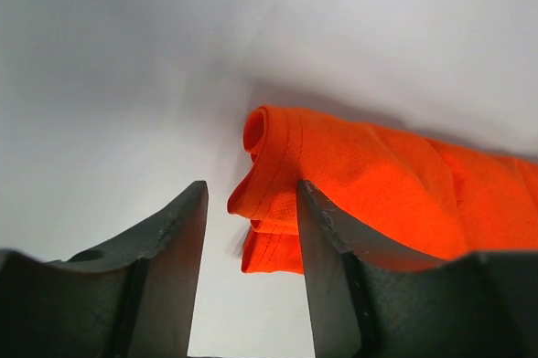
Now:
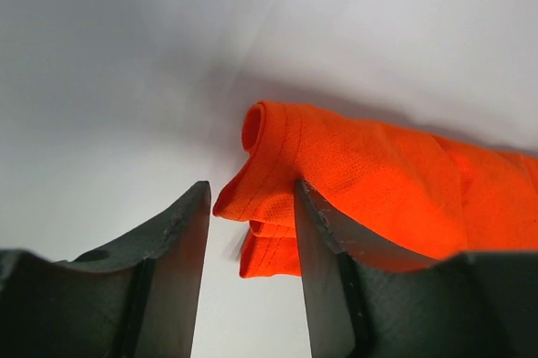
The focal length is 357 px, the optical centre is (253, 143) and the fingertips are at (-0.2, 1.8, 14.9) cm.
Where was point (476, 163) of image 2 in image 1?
[469, 166]
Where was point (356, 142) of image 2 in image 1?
[354, 145]
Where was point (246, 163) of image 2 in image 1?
[253, 164]
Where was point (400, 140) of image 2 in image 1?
[397, 143]
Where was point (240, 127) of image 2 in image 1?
[241, 128]
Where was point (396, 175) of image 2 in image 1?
[394, 176]
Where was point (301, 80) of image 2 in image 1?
[299, 83]
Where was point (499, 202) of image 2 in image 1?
[492, 204]
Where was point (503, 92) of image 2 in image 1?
[497, 98]
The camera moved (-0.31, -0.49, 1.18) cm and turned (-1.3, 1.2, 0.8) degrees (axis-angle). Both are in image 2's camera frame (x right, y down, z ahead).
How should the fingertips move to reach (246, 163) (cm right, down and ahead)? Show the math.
Same point in image 1: (253, 164)
Lens distortion: small
Without the rotation = (253, 164) rotated by (1.3, -1.2, -0.8) degrees = (246, 156)
Parallax in y = 156 − 163 = -7 px, too small to triangulate
Depth ≈ 15.1 cm
Right of the camera = (x − centre x) × depth ÷ focal length = (246 − 253) × 15.1 ÷ 357 = -0.3 cm
Down from the camera = (y − centre y) × depth ÷ focal length = (163 − 143) × 15.1 ÷ 357 = 0.8 cm
From the fingertips = (right, down, depth) − fingertips = (-0.3, 0.8, 15.1) − (-0.2, 1.8, 14.9) = (-0.1, -1.0, 0.2) cm
Would the fingertips close on that exact spot? maybe
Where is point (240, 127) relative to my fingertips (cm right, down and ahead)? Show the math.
Same point in image 1: (241, 128)
Lens distortion: small
Without the rotation = (241, 128) rotated by (1.3, -1.2, -0.8) degrees = (233, 120)
Parallax in x = 233 − 240 = -7 px, too small to triangulate
Depth ≈ 17.8 cm
Right of the camera = (x − centre x) × depth ÷ focal length = (240 − 253) × 17.8 ÷ 357 = -0.6 cm
Down from the camera = (y − centre y) × depth ÷ focal length = (127 − 143) × 17.8 ÷ 357 = -0.8 cm
From the fingertips = (right, down, depth) − fingertips = (-0.6, -0.8, 17.8) − (-0.2, 1.8, 14.9) = (-0.4, -2.6, 2.9) cm
Would the fingertips close on that exact spot? no
